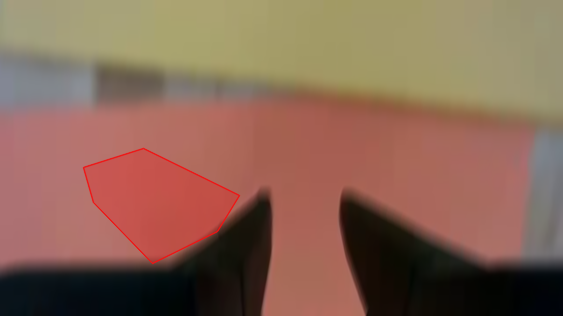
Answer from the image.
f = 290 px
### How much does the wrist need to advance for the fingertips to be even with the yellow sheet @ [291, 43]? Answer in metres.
0.043

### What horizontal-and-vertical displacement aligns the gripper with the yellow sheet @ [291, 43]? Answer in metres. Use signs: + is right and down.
-0.007, -0.061

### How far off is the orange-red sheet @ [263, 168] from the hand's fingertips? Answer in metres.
0.039

